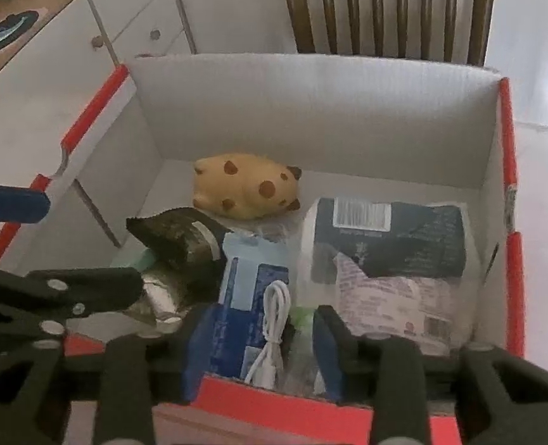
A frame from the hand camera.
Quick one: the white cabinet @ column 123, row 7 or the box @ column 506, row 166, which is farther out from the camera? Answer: Probably the white cabinet.
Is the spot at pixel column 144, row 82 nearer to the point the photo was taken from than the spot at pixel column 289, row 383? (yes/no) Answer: no
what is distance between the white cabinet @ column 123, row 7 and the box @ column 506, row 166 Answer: About 0.872 m.
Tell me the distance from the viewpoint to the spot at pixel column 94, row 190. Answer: About 0.324 m from the camera.
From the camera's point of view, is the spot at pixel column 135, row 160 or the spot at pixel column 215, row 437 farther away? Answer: I think the spot at pixel column 135, row 160.
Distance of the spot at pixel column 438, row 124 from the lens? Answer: Depth: 0.303 m.
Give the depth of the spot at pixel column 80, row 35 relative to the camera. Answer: Around 0.758 m.
